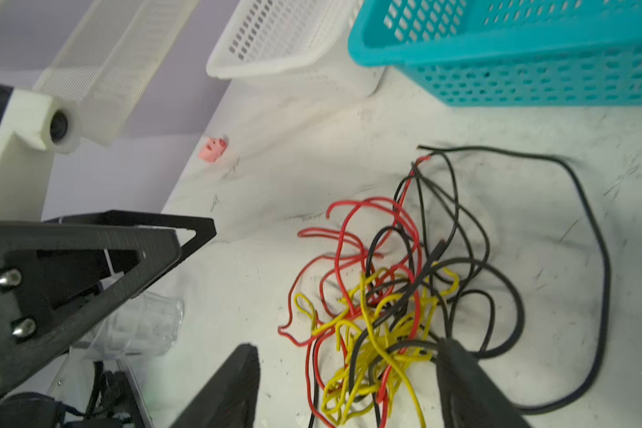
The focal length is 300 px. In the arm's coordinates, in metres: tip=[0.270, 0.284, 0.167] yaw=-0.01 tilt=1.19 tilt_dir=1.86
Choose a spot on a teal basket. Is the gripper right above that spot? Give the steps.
Teal basket: pixel (510, 11)
Spot straight below the gripper: (476, 384)
Gap right in the image ≈ 0.106 m
Gap up in the image ≈ 0.268 m
Image right, in the arm's axes = (cos(yaw), sin(yaw)) = (cos(-0.01), sin(-0.01)) = (1.000, -0.010)
Image up, in the arm's axes = (-sin(yaw), cos(yaw)) = (0.010, 1.000)
Move = gap right * image right + gap up * image up = 0.106 * (1.000, -0.010) + 0.268 * (0.010, 1.000) = (0.109, 0.267) m
Target = tip + move = (0.270, 0.284) + (0.109, 0.267) = (0.379, 0.551) m
Distance to move = sqrt(0.109^2 + 0.267^2) = 0.288 m
Lined up (within 0.02 m)? 0.288 >= 0.02, so no
